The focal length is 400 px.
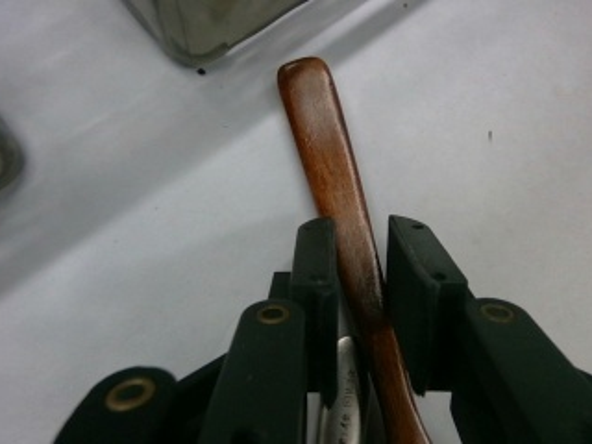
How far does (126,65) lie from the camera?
118 millimetres

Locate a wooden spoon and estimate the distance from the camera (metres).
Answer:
(339,185), 0.101 metres

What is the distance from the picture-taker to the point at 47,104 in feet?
0.372

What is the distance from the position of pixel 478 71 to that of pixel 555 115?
32 millimetres

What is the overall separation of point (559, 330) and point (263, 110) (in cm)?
11.3

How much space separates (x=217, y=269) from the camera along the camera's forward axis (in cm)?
11.0

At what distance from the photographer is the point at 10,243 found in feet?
0.346

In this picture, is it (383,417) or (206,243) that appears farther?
(206,243)

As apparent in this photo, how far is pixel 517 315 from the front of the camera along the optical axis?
2.51 inches

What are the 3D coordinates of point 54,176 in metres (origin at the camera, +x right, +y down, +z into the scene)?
(-0.063, -0.012, 0.110)

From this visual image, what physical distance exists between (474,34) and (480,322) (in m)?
0.115

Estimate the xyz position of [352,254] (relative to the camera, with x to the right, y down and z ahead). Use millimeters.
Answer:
(14, 8, 97)

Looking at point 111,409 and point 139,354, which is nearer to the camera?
point 111,409

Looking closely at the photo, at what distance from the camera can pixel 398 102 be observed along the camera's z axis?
0.127m

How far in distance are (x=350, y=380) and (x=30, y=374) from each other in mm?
76

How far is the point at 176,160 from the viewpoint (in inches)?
4.51

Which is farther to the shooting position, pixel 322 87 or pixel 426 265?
pixel 322 87

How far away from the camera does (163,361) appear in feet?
0.341
